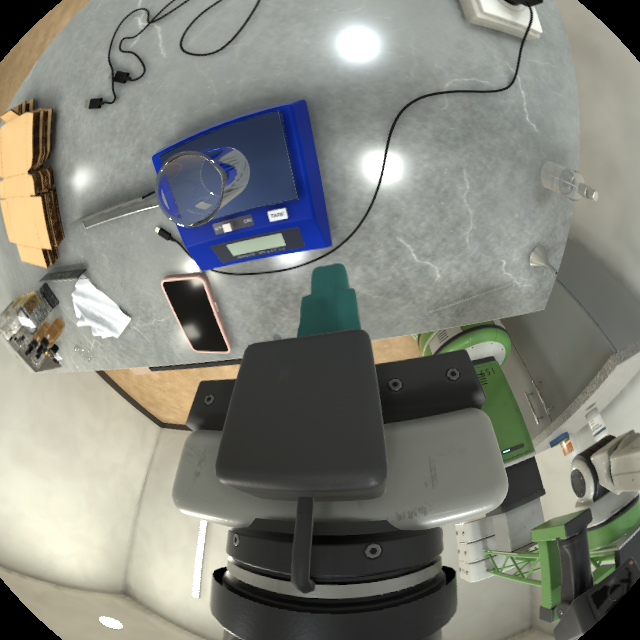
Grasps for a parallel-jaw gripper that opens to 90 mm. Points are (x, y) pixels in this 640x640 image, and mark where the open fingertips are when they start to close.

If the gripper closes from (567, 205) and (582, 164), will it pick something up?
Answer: Yes

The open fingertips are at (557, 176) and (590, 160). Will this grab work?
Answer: No

